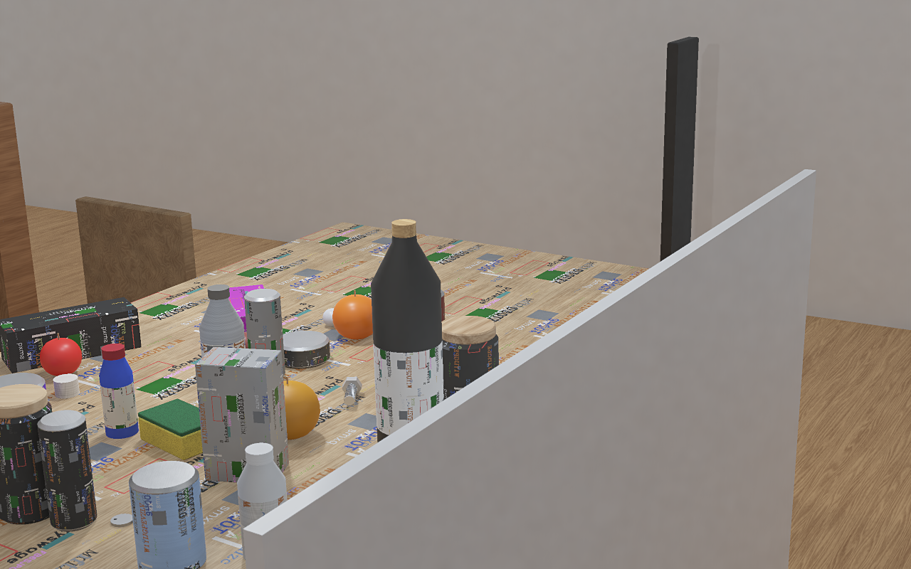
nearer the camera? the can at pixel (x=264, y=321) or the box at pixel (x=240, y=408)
box
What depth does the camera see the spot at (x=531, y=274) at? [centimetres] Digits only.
237
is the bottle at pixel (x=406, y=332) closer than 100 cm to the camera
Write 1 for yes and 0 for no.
0
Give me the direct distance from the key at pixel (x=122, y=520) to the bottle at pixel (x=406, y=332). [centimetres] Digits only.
40
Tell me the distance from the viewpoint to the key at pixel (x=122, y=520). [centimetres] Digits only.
147
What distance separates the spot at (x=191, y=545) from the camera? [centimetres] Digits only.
134
